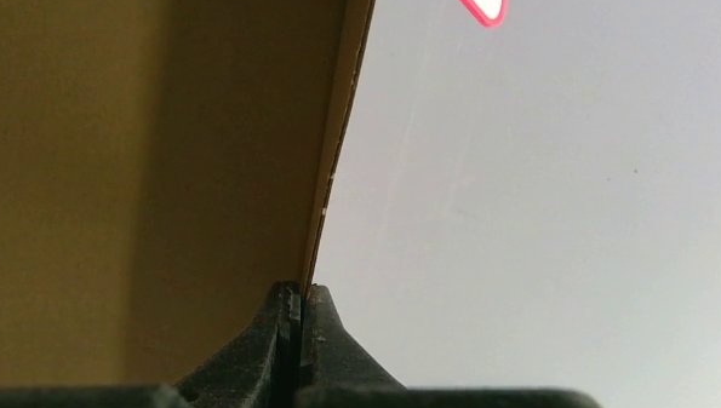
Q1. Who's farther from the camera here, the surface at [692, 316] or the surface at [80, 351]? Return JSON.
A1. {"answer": "surface at [692, 316]"}

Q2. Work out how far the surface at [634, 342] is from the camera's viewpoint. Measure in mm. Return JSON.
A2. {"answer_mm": 642}

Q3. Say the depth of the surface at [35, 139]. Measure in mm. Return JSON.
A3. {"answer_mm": 144}

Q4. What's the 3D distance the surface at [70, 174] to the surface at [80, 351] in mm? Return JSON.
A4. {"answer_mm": 59}

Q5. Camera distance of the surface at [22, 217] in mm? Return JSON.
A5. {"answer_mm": 150}

